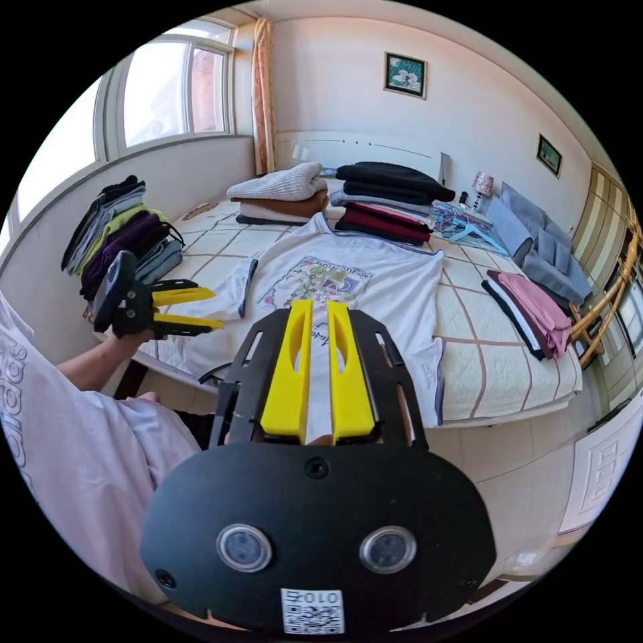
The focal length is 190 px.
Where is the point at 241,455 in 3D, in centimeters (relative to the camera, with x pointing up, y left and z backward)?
(-3.8, 2.4, -4.6)

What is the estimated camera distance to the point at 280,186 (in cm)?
53.8

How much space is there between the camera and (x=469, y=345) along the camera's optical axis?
0.34 meters

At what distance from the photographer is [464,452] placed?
0.64m

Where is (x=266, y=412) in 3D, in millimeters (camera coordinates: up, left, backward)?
(-31, 20, -63)

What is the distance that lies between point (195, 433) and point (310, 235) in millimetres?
609

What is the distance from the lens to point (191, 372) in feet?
1.15

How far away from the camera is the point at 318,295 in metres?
0.40

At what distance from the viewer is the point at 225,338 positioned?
34.7 centimetres

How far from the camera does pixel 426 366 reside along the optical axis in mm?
309

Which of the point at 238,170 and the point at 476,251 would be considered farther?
the point at 238,170

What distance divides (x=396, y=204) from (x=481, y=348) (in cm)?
47.1

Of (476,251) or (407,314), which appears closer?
(407,314)

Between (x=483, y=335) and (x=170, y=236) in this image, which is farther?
(x=170, y=236)

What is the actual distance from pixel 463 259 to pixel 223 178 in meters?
1.76

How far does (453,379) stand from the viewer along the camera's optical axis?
0.993 ft

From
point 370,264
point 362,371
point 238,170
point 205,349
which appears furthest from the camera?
point 238,170

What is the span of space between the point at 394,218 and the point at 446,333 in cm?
42.6

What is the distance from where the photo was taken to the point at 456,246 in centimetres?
65.8

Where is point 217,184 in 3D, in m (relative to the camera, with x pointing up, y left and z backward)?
(1.144, 0.830, -1.113)

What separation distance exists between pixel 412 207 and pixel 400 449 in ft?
2.11

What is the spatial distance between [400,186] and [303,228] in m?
0.34

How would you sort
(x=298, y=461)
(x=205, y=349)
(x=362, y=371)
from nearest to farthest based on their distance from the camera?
(x=298, y=461)
(x=362, y=371)
(x=205, y=349)
